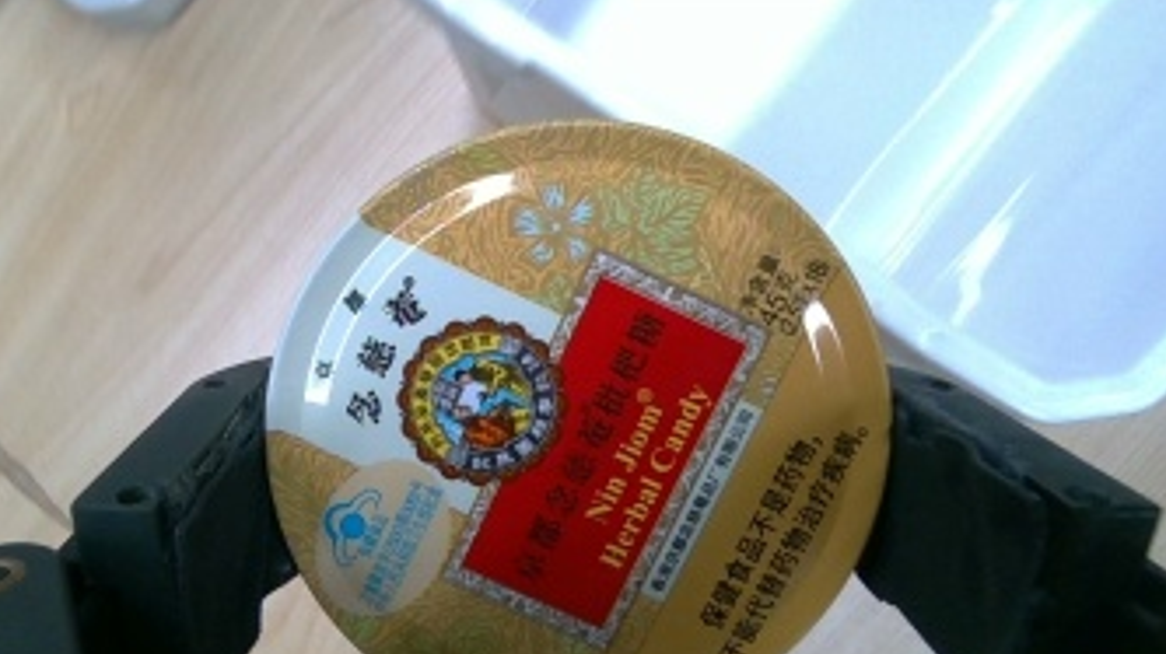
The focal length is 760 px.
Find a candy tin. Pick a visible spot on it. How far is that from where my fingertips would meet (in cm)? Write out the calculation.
Where the fingertips would meet: at (551, 446), depth ~ 11.4 cm
Candy tin: at (575, 414), depth ~ 8.3 cm
Ahead = object depth - fingertip depth = 8.3 - 11.4 = -3.1 cm
Right of the fingertips ~ 0.0 cm
Down from the fingertips ~ -0.5 cm
Straight-line distance = sqrt(ahead**2 + right**2 + down**2) = sqrt((-3.1)**2 + 0.0**2 + (-0.5)**2) = 3.1 cm
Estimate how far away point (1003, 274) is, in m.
0.25
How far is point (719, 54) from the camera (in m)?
0.25
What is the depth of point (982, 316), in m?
0.25
